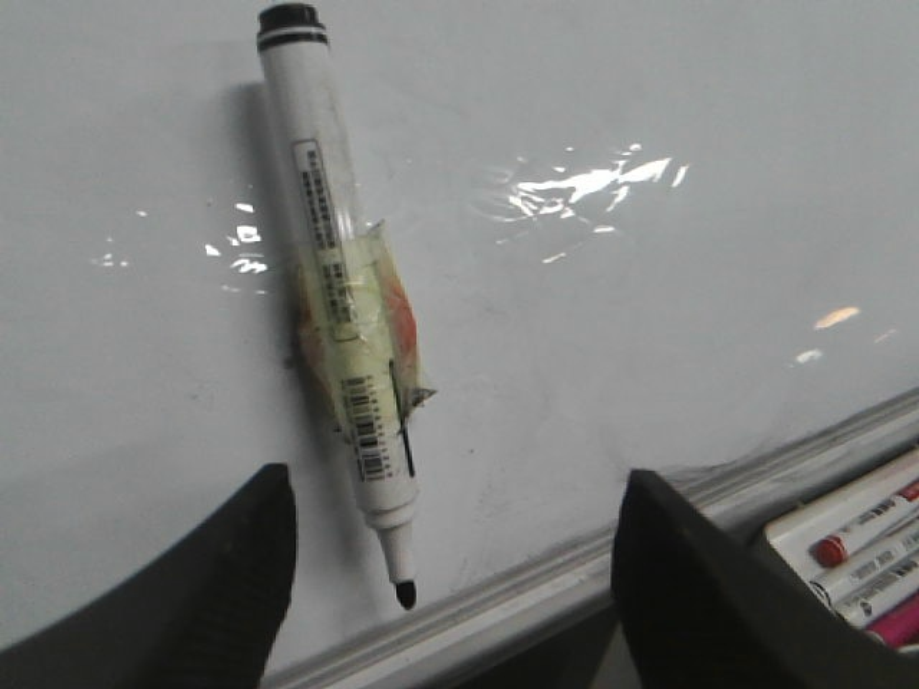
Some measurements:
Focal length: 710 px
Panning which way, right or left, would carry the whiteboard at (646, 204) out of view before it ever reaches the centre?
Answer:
Left
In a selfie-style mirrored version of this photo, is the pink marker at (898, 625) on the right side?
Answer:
No
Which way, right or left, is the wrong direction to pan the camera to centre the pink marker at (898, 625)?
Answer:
Left
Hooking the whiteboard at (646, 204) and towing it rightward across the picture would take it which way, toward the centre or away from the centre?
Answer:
Away from the centre
